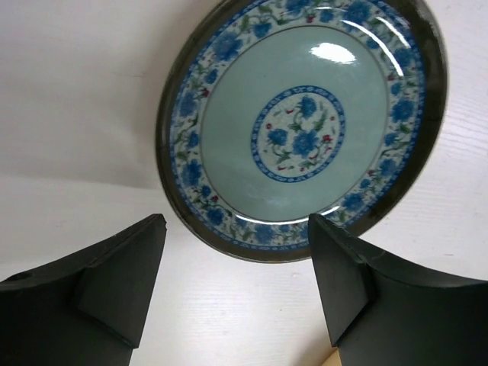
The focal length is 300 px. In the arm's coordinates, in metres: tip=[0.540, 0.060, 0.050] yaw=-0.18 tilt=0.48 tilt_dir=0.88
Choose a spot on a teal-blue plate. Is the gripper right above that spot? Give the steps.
Teal-blue plate: pixel (301, 126)
Where the gripper would land: (227, 202)
Error right in the image ≈ 0.041 m
Error up in the image ≈ 0.039 m
Image right, in the arm's axes = (cos(yaw), sin(yaw)) = (cos(-0.18), sin(-0.18)) = (0.984, -0.179)
Image up, in the arm's axes = (-sin(yaw), cos(yaw)) = (0.179, 0.984)
Move = error right × image right + error up × image up = 0.041 × (0.984, -0.179) + 0.039 × (0.179, 0.984) = (0.047, 0.031) m
New position = tip + move = (0.540, 0.060) + (0.047, 0.031) = (0.587, 0.091) m
Length of the move = √(0.047² + 0.031²) = 0.056 m
Lined up (within 0.02 m)? 0.056 ≥ 0.02, so no
